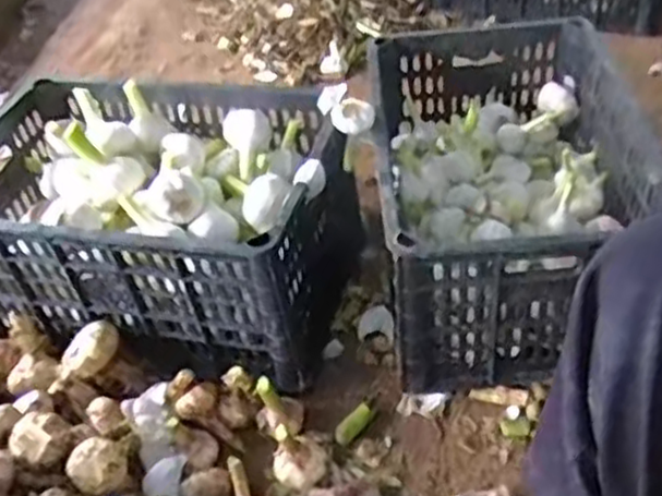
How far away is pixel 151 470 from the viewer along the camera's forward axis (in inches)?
30.98

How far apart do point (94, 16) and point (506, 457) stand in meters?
1.261

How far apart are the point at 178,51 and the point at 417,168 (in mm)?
660

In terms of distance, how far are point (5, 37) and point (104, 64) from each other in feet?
0.838

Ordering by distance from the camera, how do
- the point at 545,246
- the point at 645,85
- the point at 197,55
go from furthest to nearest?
1. the point at 197,55
2. the point at 645,85
3. the point at 545,246

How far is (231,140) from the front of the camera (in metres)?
0.960

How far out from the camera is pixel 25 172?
3.296 feet

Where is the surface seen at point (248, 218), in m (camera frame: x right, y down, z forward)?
(-0.094, -0.033, 0.895)

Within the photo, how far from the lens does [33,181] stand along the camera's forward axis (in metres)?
1.010

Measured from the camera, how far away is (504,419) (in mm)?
829

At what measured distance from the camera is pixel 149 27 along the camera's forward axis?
4.958 feet

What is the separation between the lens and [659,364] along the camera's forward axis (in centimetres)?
39.3

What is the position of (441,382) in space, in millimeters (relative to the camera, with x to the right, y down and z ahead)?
(124, 151, 865)

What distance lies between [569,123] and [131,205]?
588mm

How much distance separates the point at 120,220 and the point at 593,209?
54.2 centimetres

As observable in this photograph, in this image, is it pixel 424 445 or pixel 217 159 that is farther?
pixel 217 159

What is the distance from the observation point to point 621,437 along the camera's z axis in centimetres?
40.2

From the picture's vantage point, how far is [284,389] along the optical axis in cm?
88.4

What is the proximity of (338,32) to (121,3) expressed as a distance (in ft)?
1.685

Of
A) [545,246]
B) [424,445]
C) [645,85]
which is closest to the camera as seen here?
[545,246]

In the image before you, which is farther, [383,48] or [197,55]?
[197,55]

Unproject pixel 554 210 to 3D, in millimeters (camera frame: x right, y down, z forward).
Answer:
(257, -43, 877)

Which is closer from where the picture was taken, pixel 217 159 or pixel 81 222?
pixel 81 222
